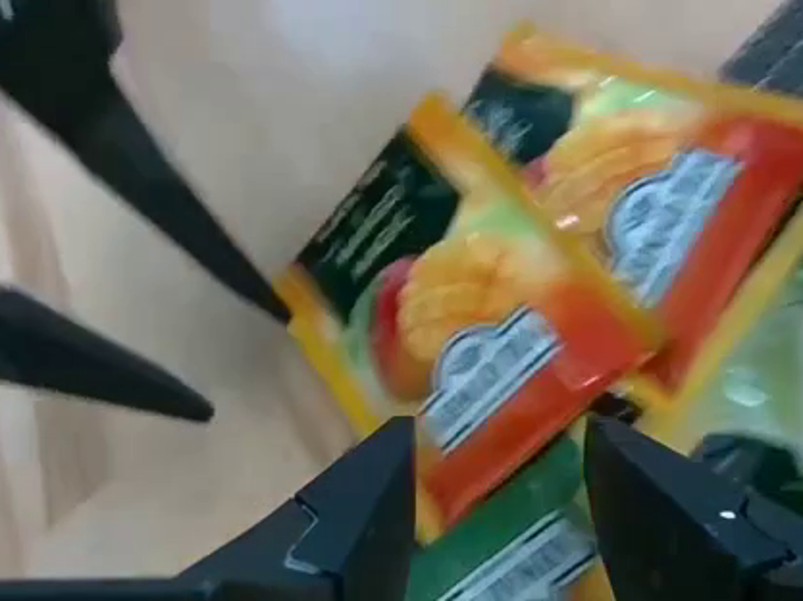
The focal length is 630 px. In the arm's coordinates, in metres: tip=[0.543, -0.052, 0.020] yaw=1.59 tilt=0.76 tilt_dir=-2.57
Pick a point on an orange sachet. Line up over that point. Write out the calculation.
Orange sachet: pixel (526, 338)
Where the gripper would land: (536, 455)
Error right in the image ~ 0.000 m
Error up in the image ~ 0.022 m
Image right, in the arm's axes = (cos(yaw), sin(yaw)) = (cos(1.59), sin(1.59)) = (-0.019, 1.000)
Image up, in the arm's axes = (-sin(yaw), cos(yaw)) = (-1.000, -0.019)
Move = error right * image right + error up * image up = 0.000 * (-0.019, 1.000) + 0.022 * (-1.000, -0.019) = (-0.022, 0.000) m
New position = tip + move = (0.543, -0.052) + (-0.022, 0.000) = (0.521, -0.052) m
Length of the move = sqrt((-0.022)**2 + 0.000**2) = 0.022 m
Lined up before the move (within 0.02 m)? 0.022 >= 0.02, so no
